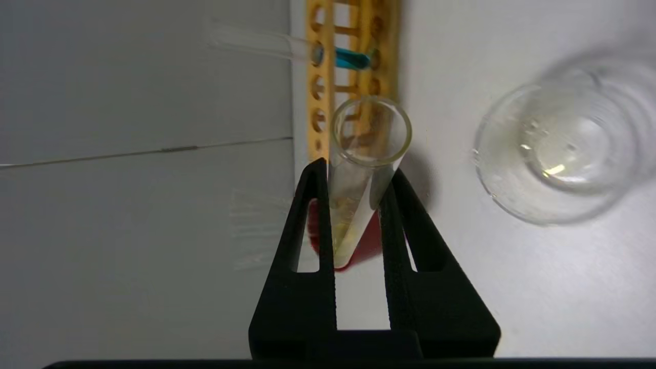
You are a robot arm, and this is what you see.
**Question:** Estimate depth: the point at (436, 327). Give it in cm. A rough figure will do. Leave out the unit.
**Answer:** 7

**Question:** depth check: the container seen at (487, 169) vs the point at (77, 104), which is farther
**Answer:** point at (77, 104)

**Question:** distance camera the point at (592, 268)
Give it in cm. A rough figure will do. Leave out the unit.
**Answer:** 22

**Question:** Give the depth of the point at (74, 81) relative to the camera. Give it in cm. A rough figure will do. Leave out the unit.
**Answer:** 36

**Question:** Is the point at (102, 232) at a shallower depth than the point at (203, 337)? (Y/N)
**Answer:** Y

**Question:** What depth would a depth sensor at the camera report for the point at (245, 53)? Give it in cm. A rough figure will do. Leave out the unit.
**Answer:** 46

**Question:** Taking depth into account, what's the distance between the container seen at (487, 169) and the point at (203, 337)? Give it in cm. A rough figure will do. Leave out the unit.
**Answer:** 49

